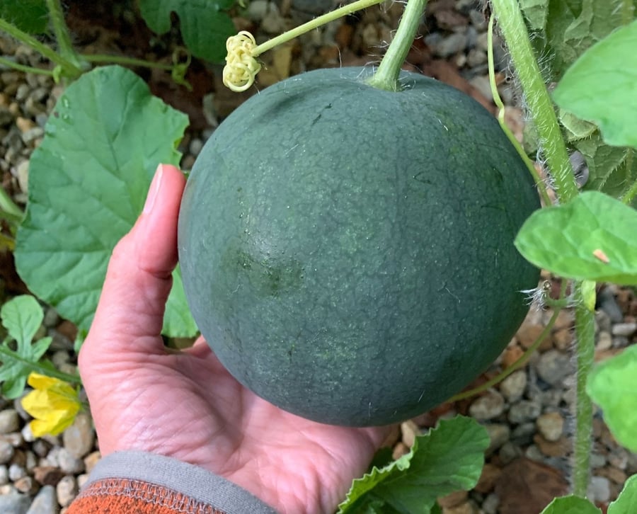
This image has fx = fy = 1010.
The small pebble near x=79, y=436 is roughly 2 cm across.
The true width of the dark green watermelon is 12 cm.
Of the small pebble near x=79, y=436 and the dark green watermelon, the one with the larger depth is the small pebble.
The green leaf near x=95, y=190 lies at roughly 51 cm from the camera.
